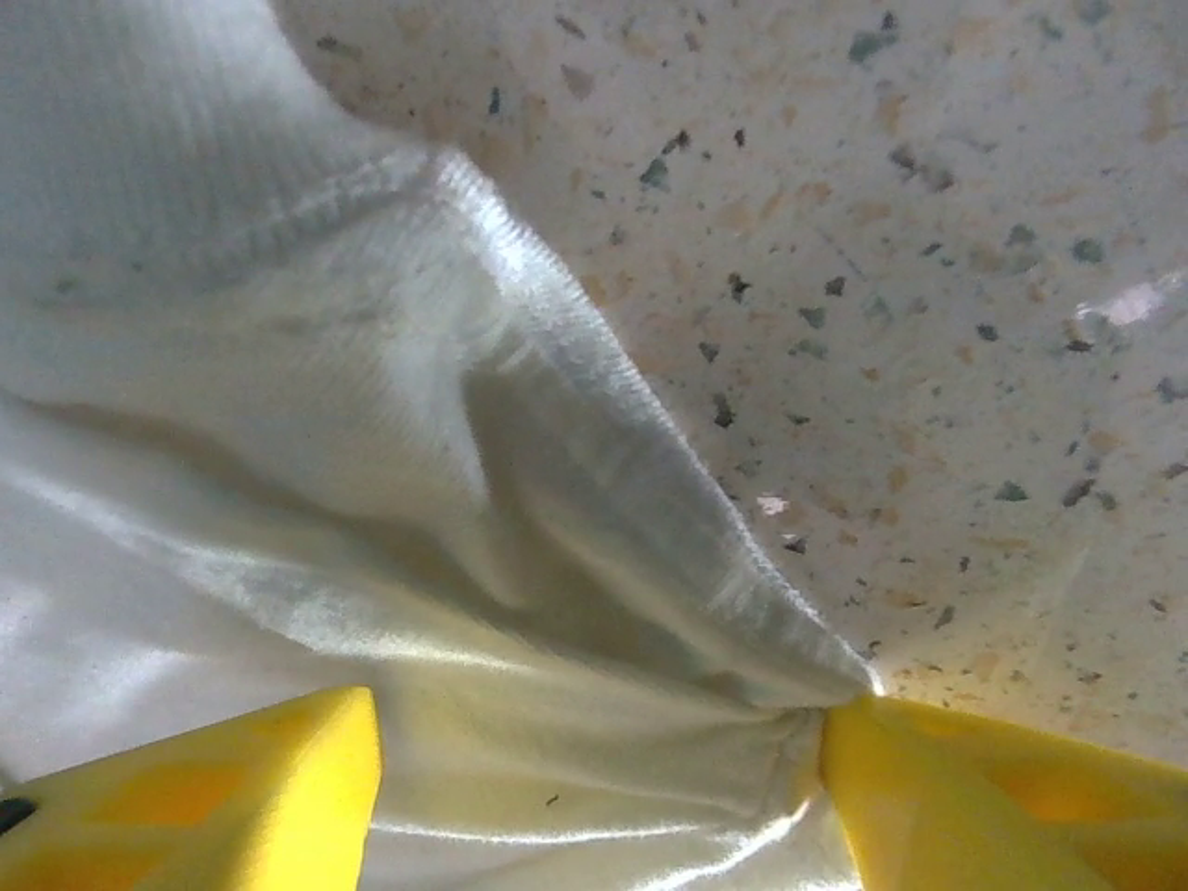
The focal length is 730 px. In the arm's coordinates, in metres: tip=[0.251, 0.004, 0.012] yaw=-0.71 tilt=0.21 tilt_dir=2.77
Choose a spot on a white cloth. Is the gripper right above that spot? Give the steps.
White cloth: pixel (331, 437)
Spot straight below the gripper: (607, 722)
Offset right in the image ≈ -0.030 m
Offset up in the image ≈ 0.041 m
Image right, in the arm's axes = (cos(yaw), sin(yaw)) = (cos(-0.71), sin(-0.71)) = (0.758, -0.652)
Image up, in the arm's axes = (-sin(yaw), cos(yaw)) = (0.652, 0.758)
Move = offset right × image right + offset up × image up = -0.030 × (0.758, -0.652) + 0.041 × (0.652, 0.758) = (0.004, 0.051) m
Goal = tip + move = (0.251, 0.004) + (0.004, 0.051) = (0.255, 0.055) m
Length of the move = √(0.004² + 0.051²) = 0.051 m
Lined up (within 0.02 m)? 0.051 ≥ 0.02, so no
